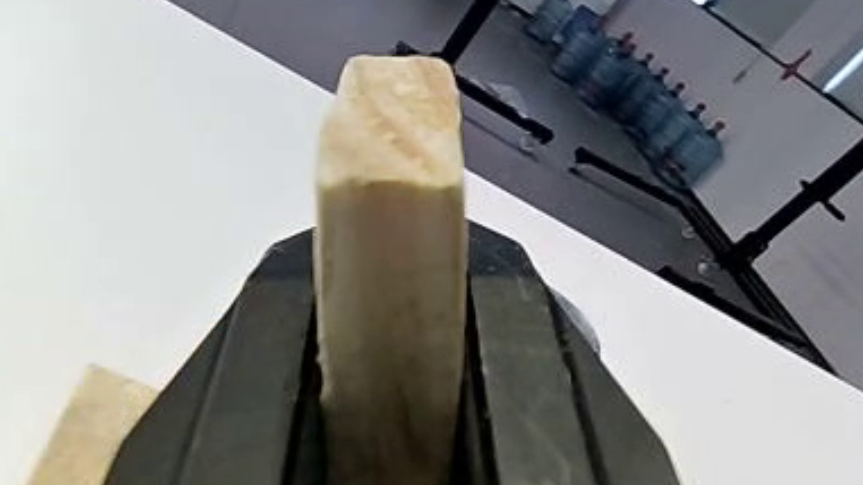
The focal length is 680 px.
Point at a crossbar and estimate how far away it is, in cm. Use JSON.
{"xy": [390, 200], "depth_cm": 5.9}
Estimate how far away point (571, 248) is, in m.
0.497
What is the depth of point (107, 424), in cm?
18.2
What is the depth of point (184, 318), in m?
0.244
